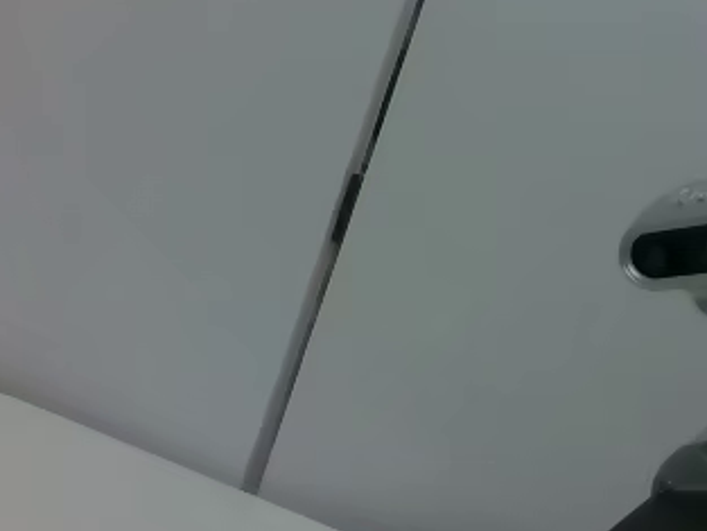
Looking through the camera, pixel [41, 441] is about 79.5 cm away.
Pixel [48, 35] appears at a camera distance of 84.5 cm.
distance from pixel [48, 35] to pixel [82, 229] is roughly 12.1 cm
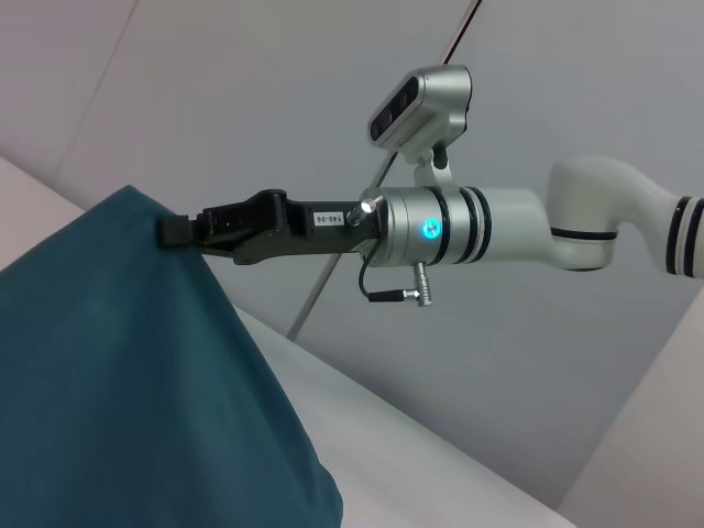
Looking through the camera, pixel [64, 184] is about 89.1 cm away.
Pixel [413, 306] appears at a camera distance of 79.3 cm.
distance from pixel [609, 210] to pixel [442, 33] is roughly 36.0 cm
